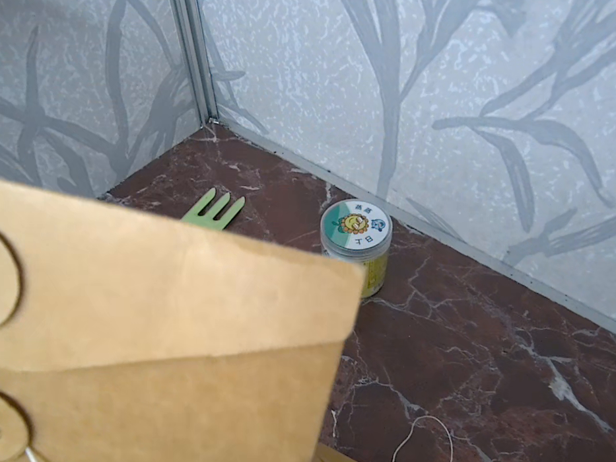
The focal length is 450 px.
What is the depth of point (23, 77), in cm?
62.3
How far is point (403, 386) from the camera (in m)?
0.49
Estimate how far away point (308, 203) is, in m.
0.68
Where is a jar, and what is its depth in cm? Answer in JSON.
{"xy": [354, 227], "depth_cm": 52.2}
